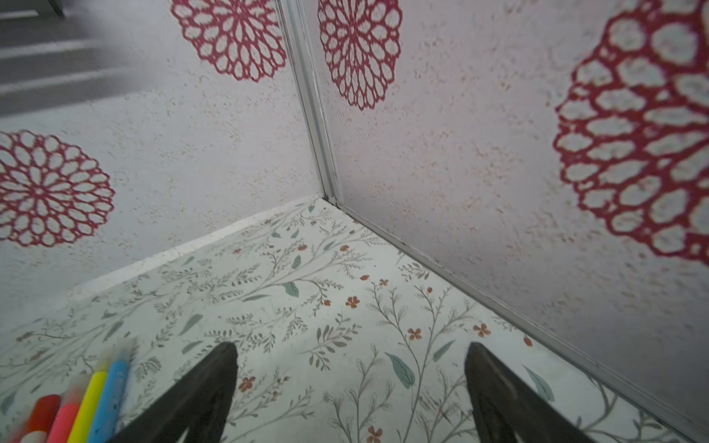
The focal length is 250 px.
[INFO] sideways offset of the blue pen from fingertips (mm; count right as positive): -228
[INFO] end effector to the pale translucent pen cap @ column 72, row 395 axial (mm): 89
[INFO] L/R offset to the pale translucent pen cap @ column 72, row 395 (mm; positive means right): -284
[INFO] fingertips to the blue pen along approach axis (mm): 79
